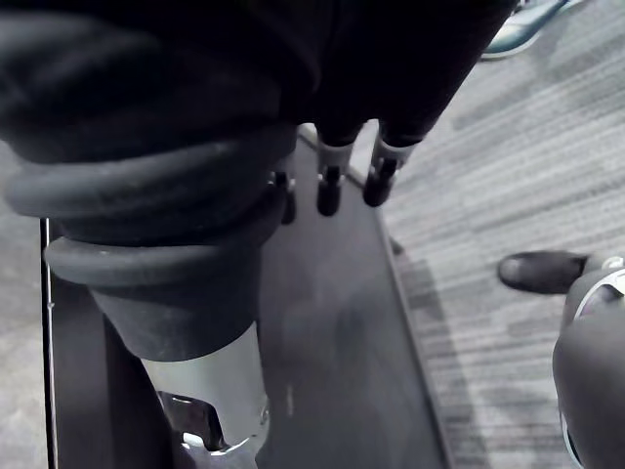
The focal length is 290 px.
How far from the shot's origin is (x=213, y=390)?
79mm

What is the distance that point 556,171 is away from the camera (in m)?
0.521

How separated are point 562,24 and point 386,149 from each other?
70.8cm

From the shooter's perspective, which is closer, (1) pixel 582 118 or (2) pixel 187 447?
(2) pixel 187 447

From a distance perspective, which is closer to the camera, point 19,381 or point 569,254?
point 19,381

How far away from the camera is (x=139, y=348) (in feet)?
0.234

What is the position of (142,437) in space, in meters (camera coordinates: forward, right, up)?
(0.118, -0.065, -0.077)

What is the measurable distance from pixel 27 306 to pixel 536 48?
80.8 cm

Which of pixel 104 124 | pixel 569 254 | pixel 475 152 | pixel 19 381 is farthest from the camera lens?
pixel 475 152

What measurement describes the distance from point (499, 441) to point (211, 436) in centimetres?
65.2

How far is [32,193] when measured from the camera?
0.048 m

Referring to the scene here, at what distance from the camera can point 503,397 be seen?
20.91 inches

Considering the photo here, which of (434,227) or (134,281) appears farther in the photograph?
(434,227)

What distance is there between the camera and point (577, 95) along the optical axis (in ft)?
1.681

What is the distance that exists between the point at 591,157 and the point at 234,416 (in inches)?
26.64

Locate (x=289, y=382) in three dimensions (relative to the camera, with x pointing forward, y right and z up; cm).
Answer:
(22.4, -1.2, -10.4)

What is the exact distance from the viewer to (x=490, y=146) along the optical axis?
0.585 m

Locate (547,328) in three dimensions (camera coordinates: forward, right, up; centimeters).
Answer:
(50.5, 41.4, -14.3)

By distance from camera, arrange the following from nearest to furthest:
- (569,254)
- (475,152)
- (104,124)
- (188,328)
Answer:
(104,124), (188,328), (569,254), (475,152)

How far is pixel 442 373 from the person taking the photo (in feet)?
1.948

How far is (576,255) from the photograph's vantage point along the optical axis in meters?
0.490

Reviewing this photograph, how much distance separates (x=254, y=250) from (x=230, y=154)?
23 mm
